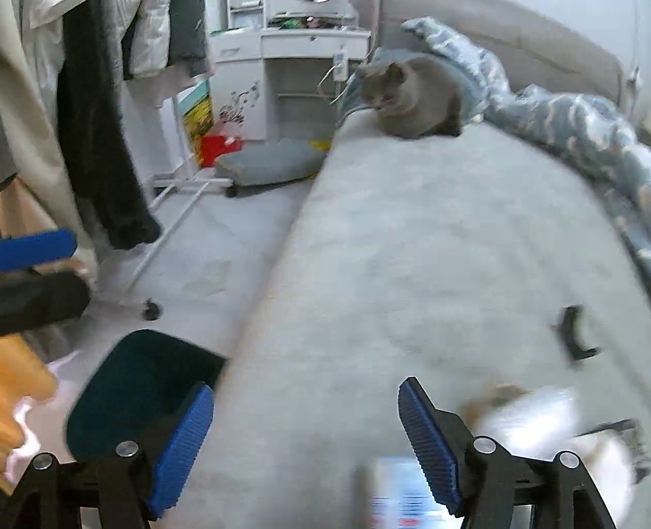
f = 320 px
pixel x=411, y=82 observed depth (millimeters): 485
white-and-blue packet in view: True.
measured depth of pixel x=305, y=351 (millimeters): 212
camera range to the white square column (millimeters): Not in the image.
